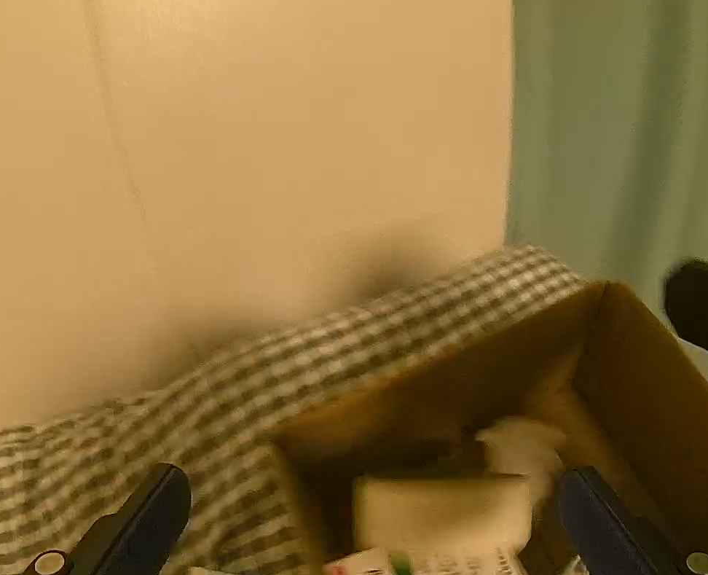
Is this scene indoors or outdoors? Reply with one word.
Indoors
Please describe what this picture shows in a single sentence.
An open cardboard box with a few items inside sits beside a checked cloth, with a pale wall and a green curtain behind, and dark gripper fingers show at the bottom corners.
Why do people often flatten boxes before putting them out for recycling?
Flattened boxes take up much less space in the recycling bin.
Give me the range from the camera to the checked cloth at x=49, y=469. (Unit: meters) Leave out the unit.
0.285
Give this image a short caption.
Open box beside checked fabric
